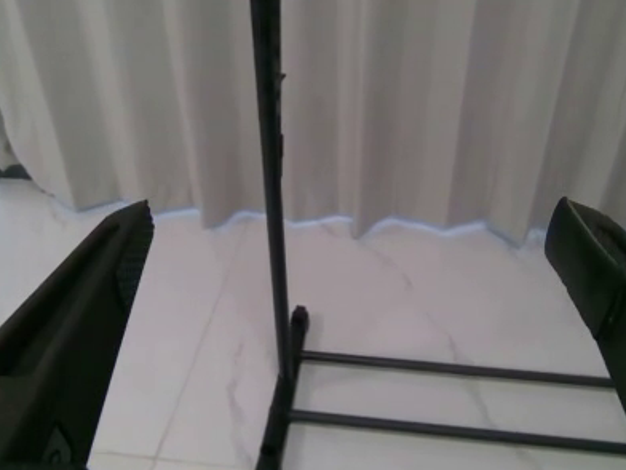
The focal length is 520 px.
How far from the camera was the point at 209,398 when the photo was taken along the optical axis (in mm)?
972

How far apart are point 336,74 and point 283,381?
2.391ft

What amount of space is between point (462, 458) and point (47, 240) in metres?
1.145

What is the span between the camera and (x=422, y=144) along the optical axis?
1325 millimetres

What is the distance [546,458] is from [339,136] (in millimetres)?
838

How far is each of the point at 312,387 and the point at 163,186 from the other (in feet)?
2.463

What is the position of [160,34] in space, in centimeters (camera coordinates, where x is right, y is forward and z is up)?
(-36.9, 124.3, 48.6)

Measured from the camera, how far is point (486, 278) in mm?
1265

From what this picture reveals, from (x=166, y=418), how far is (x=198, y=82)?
30.61 inches

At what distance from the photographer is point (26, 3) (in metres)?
1.192

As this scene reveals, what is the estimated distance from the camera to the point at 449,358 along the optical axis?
3.486 ft

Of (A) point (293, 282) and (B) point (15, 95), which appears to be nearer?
(A) point (293, 282)

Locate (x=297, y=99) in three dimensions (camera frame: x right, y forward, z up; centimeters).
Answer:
(-3.6, 127.9, 33.4)

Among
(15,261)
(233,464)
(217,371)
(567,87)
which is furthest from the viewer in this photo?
(15,261)

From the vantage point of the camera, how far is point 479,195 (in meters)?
1.388

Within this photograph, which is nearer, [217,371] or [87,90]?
[217,371]

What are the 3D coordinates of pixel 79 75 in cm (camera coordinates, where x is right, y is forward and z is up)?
(-59.9, 131.2, 40.8)

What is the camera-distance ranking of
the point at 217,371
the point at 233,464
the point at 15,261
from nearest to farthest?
the point at 233,464 < the point at 217,371 < the point at 15,261

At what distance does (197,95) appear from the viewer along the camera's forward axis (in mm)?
1272

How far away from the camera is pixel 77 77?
4.308 feet

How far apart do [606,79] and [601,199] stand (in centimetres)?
28.8

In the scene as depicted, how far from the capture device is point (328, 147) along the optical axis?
4.420 feet
